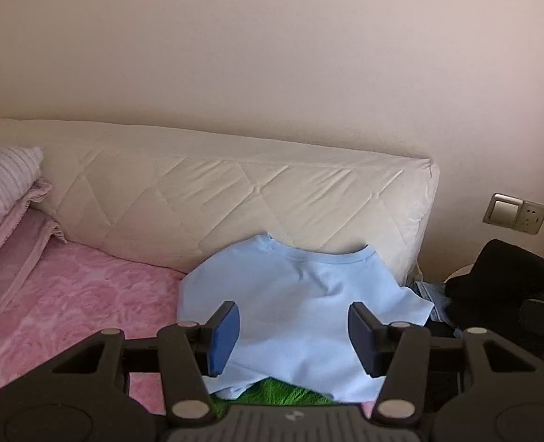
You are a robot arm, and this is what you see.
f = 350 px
Q: Between the spot at [323, 349] and the spot at [314, 38], which is further from where the shot was taken?
A: spot at [314, 38]
Q: How far back from the lens is the spot at [401, 4] in cm? A rough figure will do.
A: 56
Q: What's the depth of the spot at [74, 123] in this frame in cm? A rough figure will do.
A: 80
Q: Estimate how far from the lens the spot at [440, 302] is. Give it in cm. A rough figure will do.
A: 62
Q: Say whether the spot at [158, 109] is located less than 49 cm from the camera that shot this. True or false?
A: false
Q: From the viewpoint of this shot, is the spot at [89, 4] under 200 cm away? True or false?
A: true
